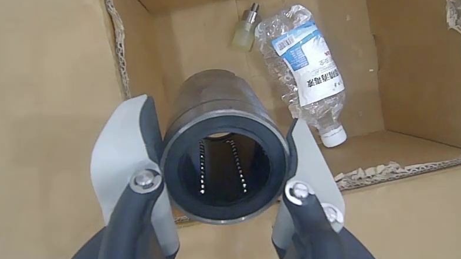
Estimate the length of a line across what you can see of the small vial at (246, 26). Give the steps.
Real size: about 6.3 cm
Opposite edges: (240, 48), (254, 2)
Size in pixels = sqrt((254 - 240)^2 + (48 - 2)^2) = 48 px
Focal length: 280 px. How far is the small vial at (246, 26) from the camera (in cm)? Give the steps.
Depth = focal length * real size / size in pixels = 280 * 6.3 / 48 = 36.8 cm
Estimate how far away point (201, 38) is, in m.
0.373
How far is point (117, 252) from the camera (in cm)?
7.4
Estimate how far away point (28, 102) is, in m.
0.193
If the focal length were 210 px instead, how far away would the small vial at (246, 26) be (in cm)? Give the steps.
Depth = focal length * real size / size in pixels = 210 * 6.3 / 48 = 27.6 cm
